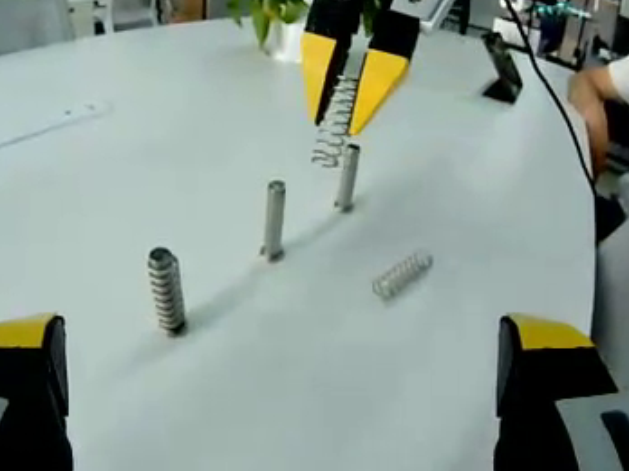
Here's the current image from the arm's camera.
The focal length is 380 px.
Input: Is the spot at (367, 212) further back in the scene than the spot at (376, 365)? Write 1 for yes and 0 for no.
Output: 1
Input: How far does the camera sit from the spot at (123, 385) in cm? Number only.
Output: 17.4
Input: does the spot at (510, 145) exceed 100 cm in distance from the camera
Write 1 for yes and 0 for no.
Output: 0
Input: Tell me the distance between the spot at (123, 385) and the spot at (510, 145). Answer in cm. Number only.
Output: 53.4
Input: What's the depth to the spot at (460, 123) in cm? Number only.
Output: 53.2
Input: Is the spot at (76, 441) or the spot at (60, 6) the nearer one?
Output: spot at (76, 441)
